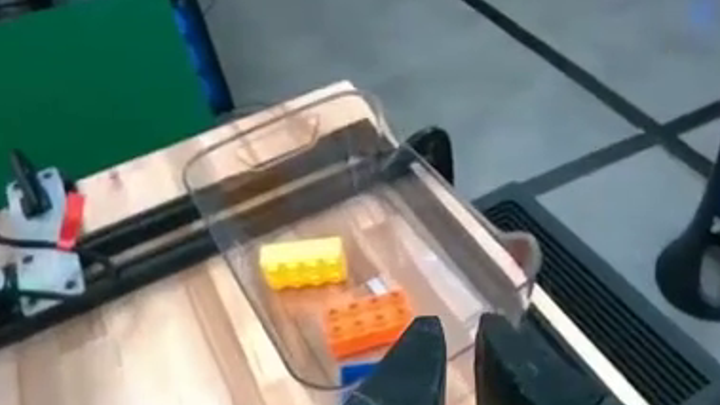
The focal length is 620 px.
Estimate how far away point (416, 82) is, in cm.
219.9
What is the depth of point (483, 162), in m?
1.868
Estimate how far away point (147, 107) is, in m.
1.432
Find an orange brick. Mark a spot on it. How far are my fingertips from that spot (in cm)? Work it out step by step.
Where the fingertips would meet: at (471, 347), depth: about 10.9 cm
Orange brick: at (365, 324), depth: about 44.9 cm
Forward = object depth - fingertip depth = 44.9 - 10.9 = 34.0 cm
Right of the fingertips: about -4.4 cm
Down from the fingertips: about 4.1 cm
Total distance = sqrt(forward^2 + right^2 + down^2) = sqrt(34.0^2 + (-4.4)^2 + 4.1^2) = 34.5 cm
